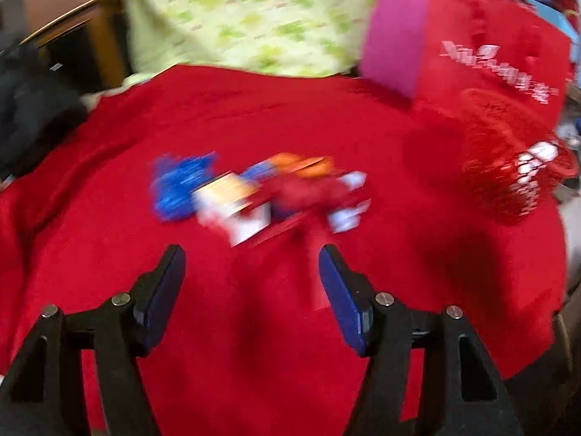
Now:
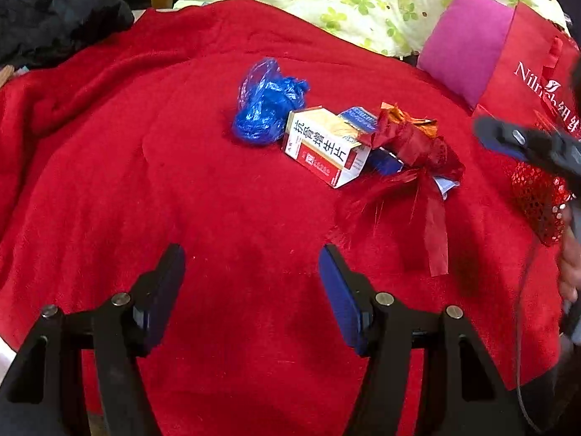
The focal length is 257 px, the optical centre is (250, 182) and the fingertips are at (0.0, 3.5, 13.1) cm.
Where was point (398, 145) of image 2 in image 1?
[280, 196]
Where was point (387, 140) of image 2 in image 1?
[271, 194]
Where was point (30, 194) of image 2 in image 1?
[33, 280]
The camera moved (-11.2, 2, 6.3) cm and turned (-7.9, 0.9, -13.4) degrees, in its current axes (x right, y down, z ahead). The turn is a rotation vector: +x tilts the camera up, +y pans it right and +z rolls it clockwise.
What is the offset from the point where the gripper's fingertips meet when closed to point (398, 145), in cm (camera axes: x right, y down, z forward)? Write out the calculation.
In image 1: (280, 196)
Lens distortion: too large to triangulate
Depth: about 20.5 cm
Right of the camera: about 13.6 cm
Down from the camera: about -3.4 cm
From the fingertips = (right, down, depth) - fingertips = (13.6, -3.4, 20.5) - (0.0, 3.5, 13.1) = (13.6, -6.9, 7.4) cm
Between the fingers? no
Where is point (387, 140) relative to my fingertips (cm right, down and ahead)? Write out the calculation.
In image 1: (271, 194)
Lens distortion: too large to triangulate
Depth: about 20.9 cm
Right of the camera: about 12.6 cm
Down from the camera: about -3.9 cm
From the fingertips = (right, down, depth) - fingertips = (12.6, -3.9, 20.9) - (0.0, 3.5, 13.1) = (12.6, -7.4, 7.8) cm
Between the fingers? no
